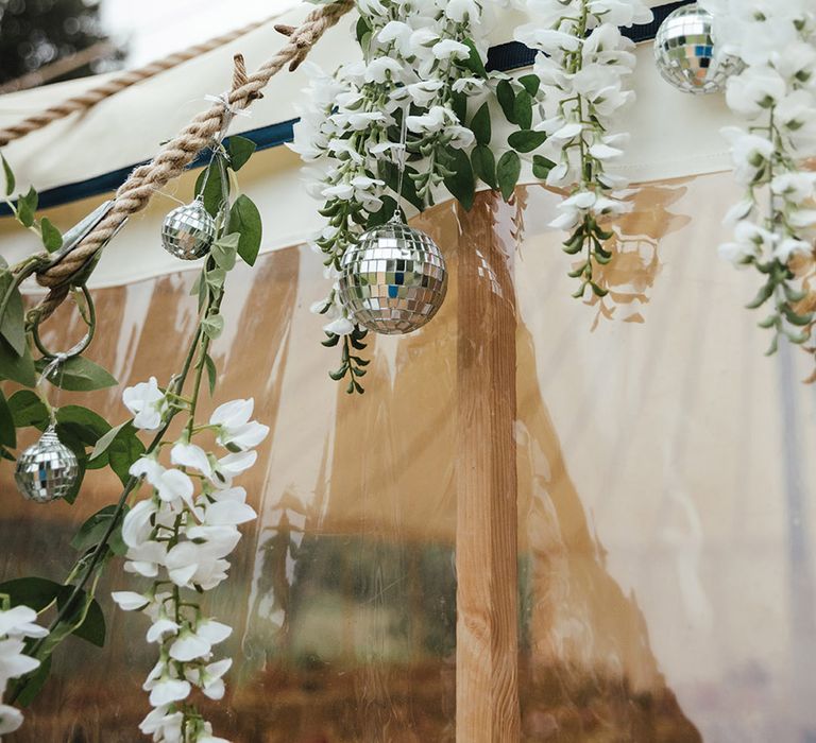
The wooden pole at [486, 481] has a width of 2.1 in.
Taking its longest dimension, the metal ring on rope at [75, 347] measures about 3.2 in.
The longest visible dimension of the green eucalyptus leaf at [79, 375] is 3.0 in.
